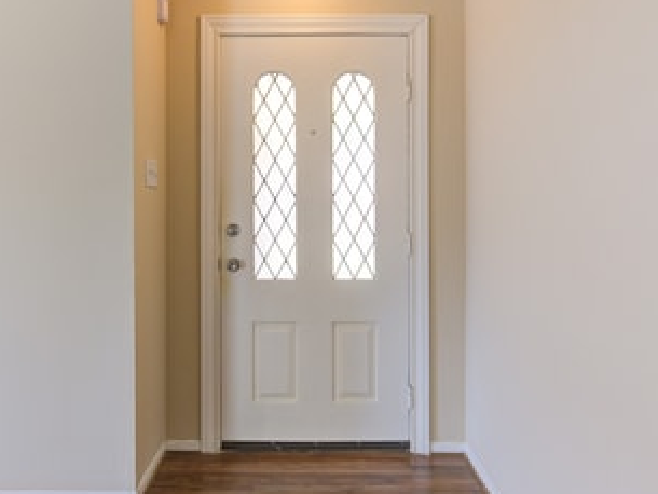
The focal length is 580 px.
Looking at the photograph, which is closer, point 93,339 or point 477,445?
point 93,339

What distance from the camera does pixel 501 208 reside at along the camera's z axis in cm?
224

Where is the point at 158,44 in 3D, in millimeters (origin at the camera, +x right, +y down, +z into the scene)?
(-768, -911, 2504)

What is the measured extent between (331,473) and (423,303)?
86 centimetres

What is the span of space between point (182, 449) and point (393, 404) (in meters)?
1.03

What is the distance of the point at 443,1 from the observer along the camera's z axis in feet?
8.91

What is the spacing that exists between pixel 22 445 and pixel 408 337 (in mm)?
1701

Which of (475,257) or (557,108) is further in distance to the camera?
(475,257)

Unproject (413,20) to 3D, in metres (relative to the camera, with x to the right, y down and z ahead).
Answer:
(0.39, -1.07, 2.70)

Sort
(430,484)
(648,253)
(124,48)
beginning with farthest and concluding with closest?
1. (430,484)
2. (124,48)
3. (648,253)

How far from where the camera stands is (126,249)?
222 cm

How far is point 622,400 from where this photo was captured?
4.49ft

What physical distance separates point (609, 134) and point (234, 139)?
69.3 inches

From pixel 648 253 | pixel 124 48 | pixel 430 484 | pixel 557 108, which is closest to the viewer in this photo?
pixel 648 253

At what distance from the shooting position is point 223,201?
2741 mm

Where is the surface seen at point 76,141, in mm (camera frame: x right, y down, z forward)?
(-976, -411, 2163)

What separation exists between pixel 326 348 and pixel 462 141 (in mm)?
1175

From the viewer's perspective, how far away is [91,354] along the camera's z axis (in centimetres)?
224

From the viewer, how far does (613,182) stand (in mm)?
1359

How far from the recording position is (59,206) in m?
2.18

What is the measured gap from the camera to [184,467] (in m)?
2.64

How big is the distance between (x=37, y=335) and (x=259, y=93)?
1427 mm
